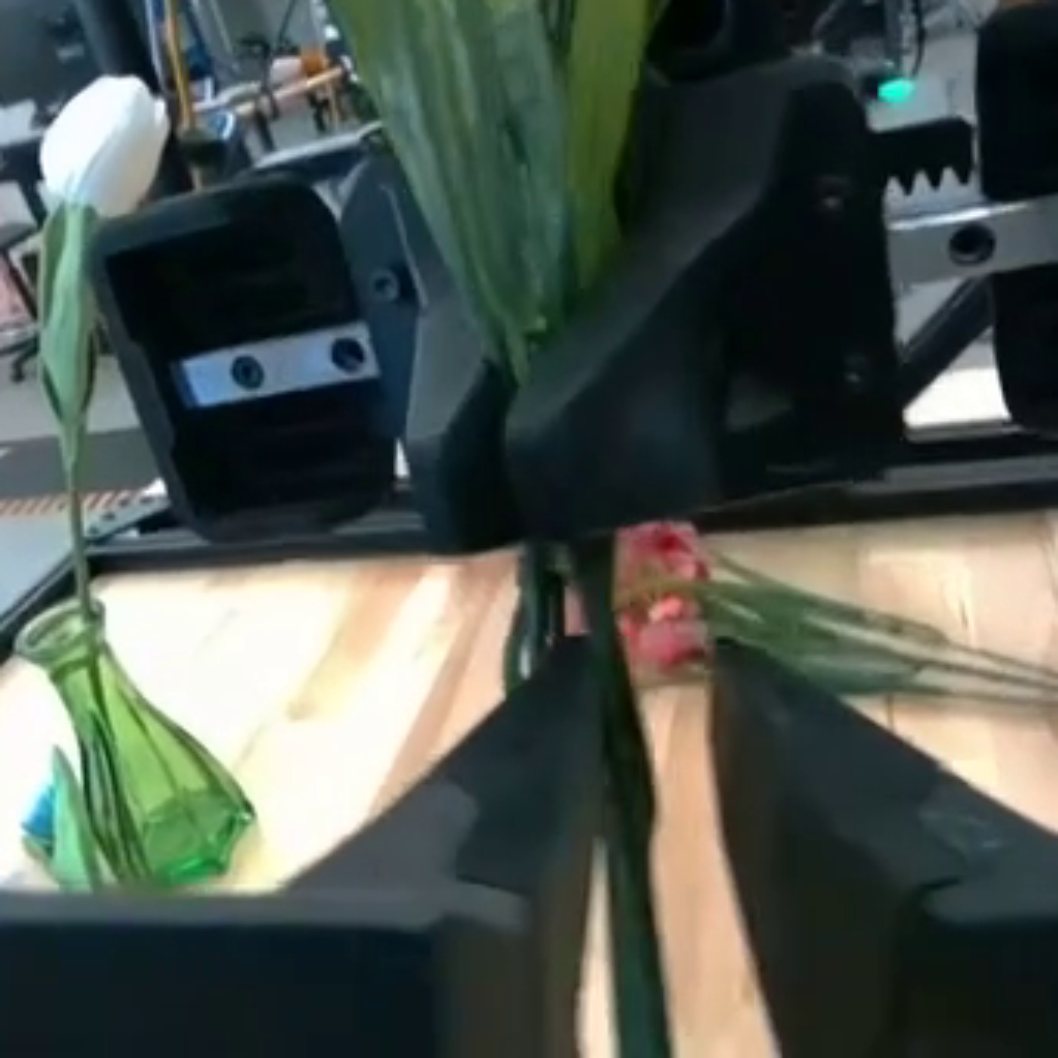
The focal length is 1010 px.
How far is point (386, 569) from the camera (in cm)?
63.6
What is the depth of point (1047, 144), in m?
0.139
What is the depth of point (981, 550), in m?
0.508
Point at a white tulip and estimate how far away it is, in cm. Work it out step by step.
Location: (110, 128)
Edges: (82, 204), (125, 77)
Apparent size = √((125 − 82)² + (204 − 77)²) = 134 px
Actual size ≈ 4.7 cm
Distance = focal length × actual size ÷ apparent size = 1010 × 4.7 ÷ 134 = 35.4 cm
